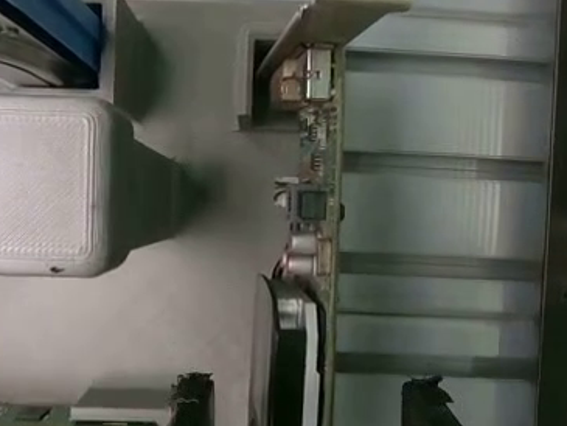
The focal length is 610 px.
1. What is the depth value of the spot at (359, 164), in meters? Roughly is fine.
The spot at (359, 164) sits about 0.24 meters away.
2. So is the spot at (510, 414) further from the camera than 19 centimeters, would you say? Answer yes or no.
yes
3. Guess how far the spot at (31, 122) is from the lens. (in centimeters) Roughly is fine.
Roughly 9 centimeters.
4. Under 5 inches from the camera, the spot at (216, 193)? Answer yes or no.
no
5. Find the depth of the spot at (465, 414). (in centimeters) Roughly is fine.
Maybe 24 centimeters.
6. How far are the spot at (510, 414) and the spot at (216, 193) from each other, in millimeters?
approx 146 millimeters
